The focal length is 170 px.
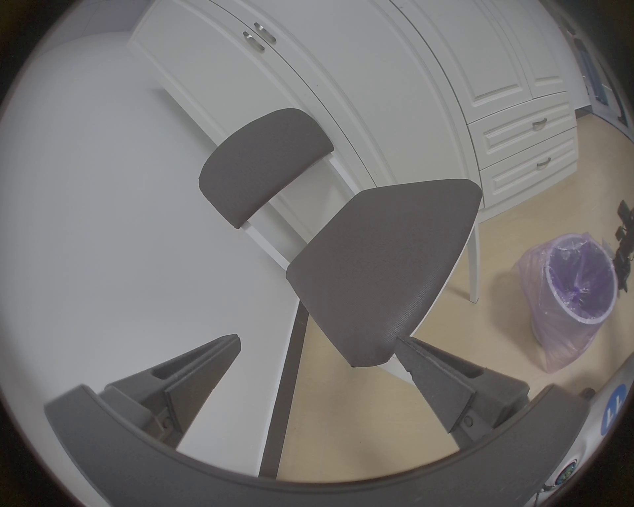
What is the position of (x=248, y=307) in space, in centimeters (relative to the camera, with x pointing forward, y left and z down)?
(66.9, 28.0, 22.1)

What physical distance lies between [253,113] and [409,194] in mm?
559

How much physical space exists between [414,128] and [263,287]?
2.841 ft

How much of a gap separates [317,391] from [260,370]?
24.4 cm

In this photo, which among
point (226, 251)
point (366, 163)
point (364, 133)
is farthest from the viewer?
point (226, 251)

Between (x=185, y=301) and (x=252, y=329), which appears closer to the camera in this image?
(x=185, y=301)

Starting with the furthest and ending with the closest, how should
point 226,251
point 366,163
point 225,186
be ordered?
point 226,251, point 366,163, point 225,186

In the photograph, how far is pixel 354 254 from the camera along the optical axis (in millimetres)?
326

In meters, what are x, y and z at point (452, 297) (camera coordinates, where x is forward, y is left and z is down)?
(0.506, -0.493, 0.156)

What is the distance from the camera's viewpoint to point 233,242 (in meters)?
0.735

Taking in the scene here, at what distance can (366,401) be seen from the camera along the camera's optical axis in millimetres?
449

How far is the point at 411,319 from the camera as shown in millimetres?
181

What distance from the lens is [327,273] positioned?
13.37 inches

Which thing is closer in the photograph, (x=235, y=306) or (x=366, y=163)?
(x=366, y=163)

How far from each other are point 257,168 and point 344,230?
27.6 cm

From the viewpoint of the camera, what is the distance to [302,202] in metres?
0.668

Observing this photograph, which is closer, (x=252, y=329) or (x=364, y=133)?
(x=364, y=133)

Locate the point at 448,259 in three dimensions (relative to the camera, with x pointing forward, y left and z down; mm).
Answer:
(196, -180, 7)

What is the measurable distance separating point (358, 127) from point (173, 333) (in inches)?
34.33

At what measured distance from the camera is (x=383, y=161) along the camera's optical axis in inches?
20.57

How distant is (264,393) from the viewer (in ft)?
1.764

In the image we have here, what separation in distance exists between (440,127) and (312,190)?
20.06 inches

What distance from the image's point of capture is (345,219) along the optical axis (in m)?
0.454
